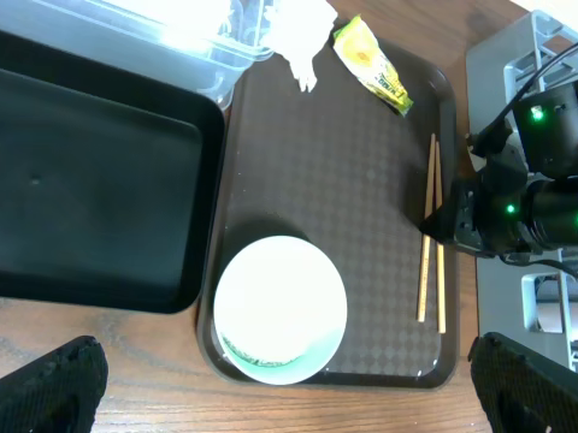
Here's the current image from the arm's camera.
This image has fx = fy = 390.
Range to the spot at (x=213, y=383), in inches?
13.0 in
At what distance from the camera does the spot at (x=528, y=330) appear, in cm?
43.5 cm
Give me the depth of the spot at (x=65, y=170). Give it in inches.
12.3 in
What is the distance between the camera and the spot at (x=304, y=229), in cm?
39.7 cm
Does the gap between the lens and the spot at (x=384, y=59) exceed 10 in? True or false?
true
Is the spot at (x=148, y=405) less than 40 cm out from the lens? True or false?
true
